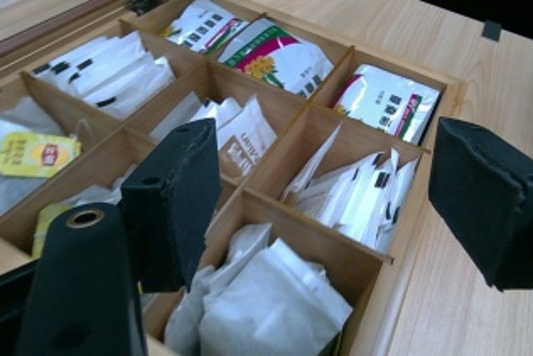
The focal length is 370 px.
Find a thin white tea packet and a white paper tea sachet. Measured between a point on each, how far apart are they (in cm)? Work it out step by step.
Thin white tea packet: at (387, 100), depth ~ 23.6 cm
White paper tea sachet: at (285, 61), depth ~ 24.5 cm
Difference in the image plane ~ 7.1 cm
Depth difference = 24.5 - 23.6 = 0.9 cm
Total distance = sqrt(difference in the image plane**2 + depth difference**2) = sqrt(7.1**2 + 0.9**2) = 7.2 cm
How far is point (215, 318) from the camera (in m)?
0.134
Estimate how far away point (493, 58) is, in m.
0.415
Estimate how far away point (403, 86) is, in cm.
24.2
